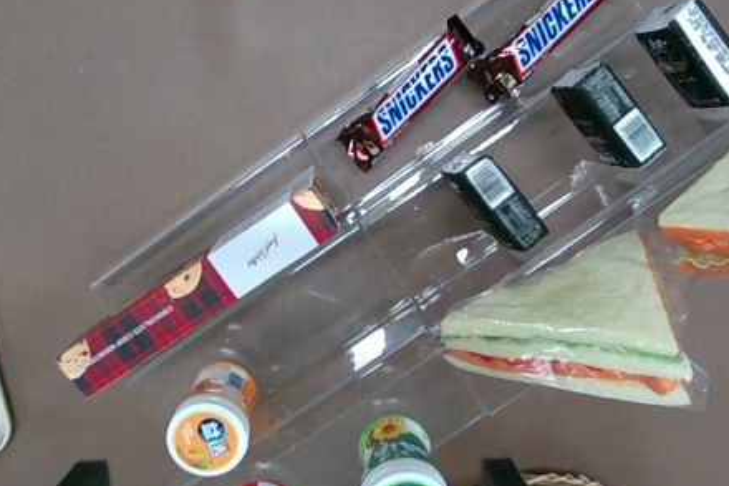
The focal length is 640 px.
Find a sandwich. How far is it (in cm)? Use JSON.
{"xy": [579, 327], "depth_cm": 36.3}
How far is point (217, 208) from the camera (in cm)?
57.0
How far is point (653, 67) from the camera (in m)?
0.530
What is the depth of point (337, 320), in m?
0.584
